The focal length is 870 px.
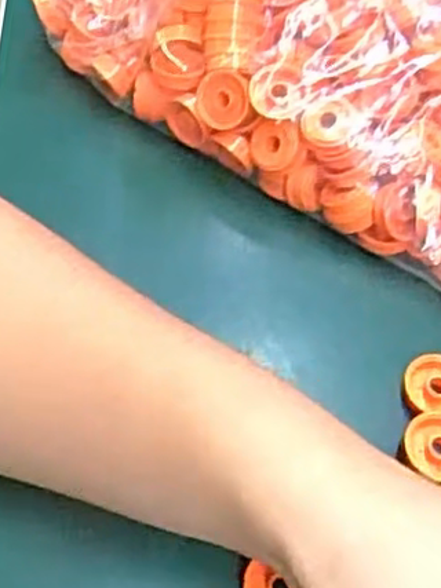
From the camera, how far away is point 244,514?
0.24 meters

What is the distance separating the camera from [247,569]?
0.31 meters

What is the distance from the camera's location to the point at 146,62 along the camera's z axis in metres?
0.39

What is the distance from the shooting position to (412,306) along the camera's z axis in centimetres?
38.8

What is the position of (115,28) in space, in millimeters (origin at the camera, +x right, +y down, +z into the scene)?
(-49, -124, 395)

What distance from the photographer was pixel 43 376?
272mm

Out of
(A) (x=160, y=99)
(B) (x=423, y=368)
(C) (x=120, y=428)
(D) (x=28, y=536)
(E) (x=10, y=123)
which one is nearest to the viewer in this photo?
(C) (x=120, y=428)

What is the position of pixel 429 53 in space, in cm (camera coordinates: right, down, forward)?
(8.7, -10.0, 35.6)

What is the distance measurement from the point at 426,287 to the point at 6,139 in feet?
0.74

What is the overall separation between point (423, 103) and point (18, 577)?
0.24 metres

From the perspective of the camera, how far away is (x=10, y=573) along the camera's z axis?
1.018 ft

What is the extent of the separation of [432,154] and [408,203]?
22 mm

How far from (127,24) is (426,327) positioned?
0.19 meters

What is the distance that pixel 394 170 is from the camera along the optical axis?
35.7 centimetres

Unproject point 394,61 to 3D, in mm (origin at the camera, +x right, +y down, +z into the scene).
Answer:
(72, -97, 355)

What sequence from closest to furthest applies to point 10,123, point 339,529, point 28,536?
point 339,529 → point 28,536 → point 10,123

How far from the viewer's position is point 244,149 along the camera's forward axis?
15.00 inches

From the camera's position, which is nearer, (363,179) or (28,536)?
(28,536)

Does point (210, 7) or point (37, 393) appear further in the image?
point (210, 7)

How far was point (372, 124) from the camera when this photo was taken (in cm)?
35.8

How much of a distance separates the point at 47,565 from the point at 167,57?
21.9 cm

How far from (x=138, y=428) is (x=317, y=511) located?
57 millimetres

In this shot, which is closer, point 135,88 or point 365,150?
point 365,150
